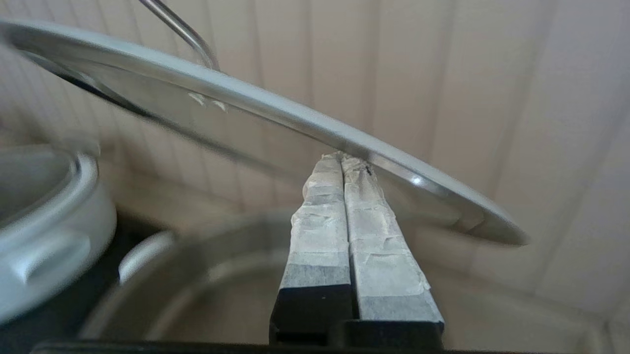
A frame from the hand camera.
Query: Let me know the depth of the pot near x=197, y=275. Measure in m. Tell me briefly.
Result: The pot near x=197, y=275 sits about 0.403 m away.
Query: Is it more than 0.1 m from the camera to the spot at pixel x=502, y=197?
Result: yep
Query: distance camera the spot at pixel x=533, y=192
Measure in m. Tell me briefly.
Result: Somewhere near 0.318 m.
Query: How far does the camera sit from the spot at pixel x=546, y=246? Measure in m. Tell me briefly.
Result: 0.342 m or so.
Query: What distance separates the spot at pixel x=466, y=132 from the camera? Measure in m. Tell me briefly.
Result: Approximately 0.319 m.
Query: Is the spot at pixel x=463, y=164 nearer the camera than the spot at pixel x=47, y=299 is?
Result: yep
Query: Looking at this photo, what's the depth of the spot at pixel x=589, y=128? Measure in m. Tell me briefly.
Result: It's about 0.268 m away.
